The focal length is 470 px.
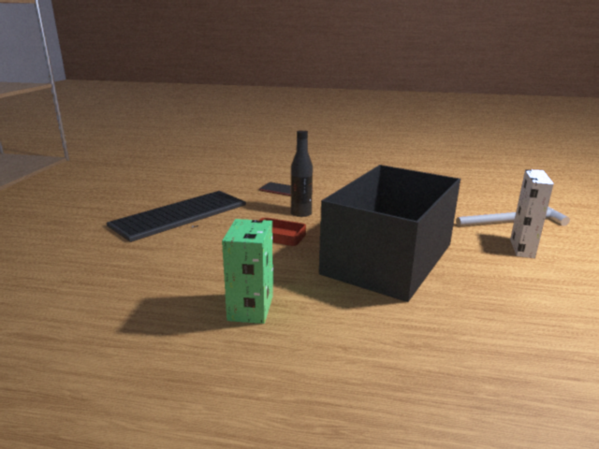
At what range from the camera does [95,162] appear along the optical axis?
1.741 metres

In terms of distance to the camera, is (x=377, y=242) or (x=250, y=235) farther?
(x=377, y=242)

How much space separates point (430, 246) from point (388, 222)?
0.498ft

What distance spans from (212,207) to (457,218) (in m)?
0.665

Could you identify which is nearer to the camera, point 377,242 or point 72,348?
point 72,348

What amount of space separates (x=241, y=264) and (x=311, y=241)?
1.235 ft

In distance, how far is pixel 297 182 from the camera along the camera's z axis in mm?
1245

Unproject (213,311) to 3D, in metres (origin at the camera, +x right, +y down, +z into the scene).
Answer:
(-0.160, 0.163, 0.868)

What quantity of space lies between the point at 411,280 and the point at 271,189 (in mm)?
687

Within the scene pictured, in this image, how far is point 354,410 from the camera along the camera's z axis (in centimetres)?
65.4

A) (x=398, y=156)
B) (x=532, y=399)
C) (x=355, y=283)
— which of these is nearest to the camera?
(x=532, y=399)

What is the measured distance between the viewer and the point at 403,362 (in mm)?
746

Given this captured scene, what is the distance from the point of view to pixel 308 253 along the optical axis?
1085 millimetres

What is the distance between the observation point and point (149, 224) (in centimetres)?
119.0

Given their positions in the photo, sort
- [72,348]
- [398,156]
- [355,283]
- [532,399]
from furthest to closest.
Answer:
[398,156] → [355,283] → [72,348] → [532,399]

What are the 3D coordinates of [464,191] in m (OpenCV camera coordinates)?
(0.529, -0.106, 1.491)

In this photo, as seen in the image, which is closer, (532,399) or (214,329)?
(532,399)

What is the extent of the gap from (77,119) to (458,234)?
2.102 meters

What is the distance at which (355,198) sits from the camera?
3.500 feet

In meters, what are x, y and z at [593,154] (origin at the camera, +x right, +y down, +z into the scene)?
(1.210, -0.287, 1.913)

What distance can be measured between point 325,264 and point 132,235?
19.30 inches

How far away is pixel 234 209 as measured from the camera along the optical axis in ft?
4.373

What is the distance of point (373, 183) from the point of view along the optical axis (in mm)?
1147
